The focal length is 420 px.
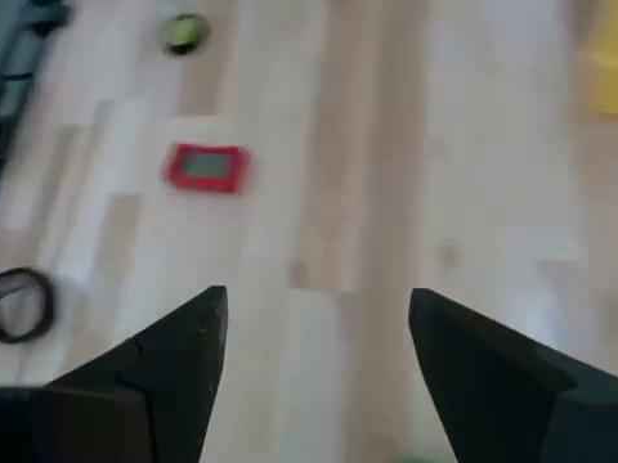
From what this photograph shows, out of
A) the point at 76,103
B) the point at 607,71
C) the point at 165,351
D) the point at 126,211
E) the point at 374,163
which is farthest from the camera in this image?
the point at 76,103

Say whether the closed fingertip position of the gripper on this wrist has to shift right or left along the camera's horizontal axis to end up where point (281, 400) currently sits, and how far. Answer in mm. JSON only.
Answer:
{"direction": "left", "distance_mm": 21}

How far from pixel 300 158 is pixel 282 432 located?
19.1 centimetres

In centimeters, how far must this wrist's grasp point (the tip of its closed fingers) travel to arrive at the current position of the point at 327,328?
16.9

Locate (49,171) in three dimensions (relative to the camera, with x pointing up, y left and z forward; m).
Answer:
(0.057, 0.249, 0.384)

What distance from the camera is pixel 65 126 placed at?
39.9 centimetres

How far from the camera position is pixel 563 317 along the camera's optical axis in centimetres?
24.4

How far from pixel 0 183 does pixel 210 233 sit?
0.820 ft

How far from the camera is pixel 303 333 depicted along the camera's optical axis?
276 millimetres

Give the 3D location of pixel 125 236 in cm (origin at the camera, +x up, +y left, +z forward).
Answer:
(-0.4, 15.2, 33.7)

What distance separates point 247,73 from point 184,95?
0.062 m

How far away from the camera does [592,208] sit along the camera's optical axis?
0.259 metres

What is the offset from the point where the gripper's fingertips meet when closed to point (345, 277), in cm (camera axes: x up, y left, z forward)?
(-1.1, -2.1, 17.2)

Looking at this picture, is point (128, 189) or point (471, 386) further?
point (128, 189)

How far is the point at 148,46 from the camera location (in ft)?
1.333

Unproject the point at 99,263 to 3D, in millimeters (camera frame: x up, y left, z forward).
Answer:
(-26, 173, 334)

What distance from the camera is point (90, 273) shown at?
33.3 cm

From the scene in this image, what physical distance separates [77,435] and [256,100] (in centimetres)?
33.5

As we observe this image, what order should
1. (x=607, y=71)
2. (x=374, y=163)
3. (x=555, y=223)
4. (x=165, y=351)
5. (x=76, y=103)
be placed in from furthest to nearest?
1. (x=76, y=103)
2. (x=374, y=163)
3. (x=555, y=223)
4. (x=607, y=71)
5. (x=165, y=351)

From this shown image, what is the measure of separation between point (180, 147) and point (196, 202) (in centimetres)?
4.9

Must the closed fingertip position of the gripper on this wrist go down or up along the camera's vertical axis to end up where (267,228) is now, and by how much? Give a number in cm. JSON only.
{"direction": "up", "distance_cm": 2.2}

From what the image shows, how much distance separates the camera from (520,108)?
0.291 m

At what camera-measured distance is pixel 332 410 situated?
0.256 meters

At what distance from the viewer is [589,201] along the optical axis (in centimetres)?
26.1

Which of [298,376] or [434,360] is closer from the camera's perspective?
[434,360]

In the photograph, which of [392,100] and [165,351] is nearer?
[165,351]

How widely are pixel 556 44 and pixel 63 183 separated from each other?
1.358 feet
